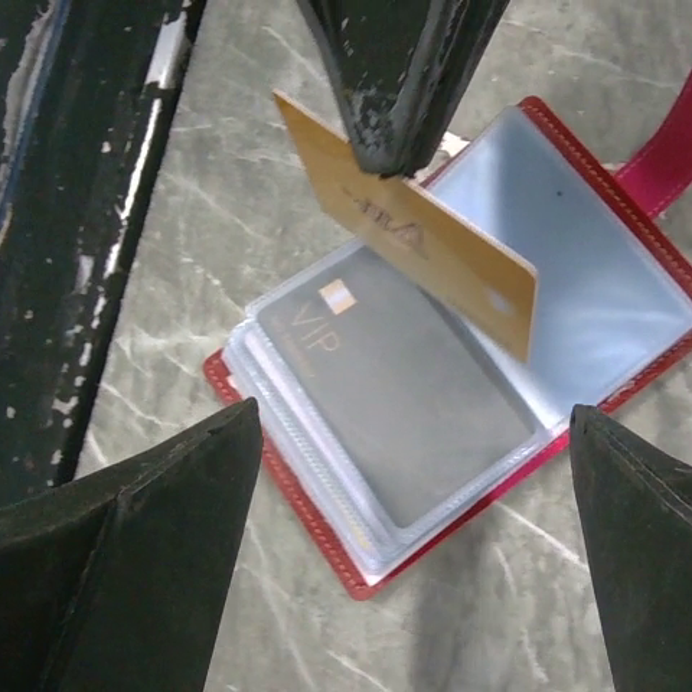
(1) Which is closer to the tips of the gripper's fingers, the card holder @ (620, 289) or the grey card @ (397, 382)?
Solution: The grey card.
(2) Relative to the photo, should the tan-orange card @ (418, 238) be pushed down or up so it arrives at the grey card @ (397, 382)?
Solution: Down.
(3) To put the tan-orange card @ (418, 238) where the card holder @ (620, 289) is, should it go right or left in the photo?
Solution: Right.
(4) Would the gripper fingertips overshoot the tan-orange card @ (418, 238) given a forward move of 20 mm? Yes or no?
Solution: No.
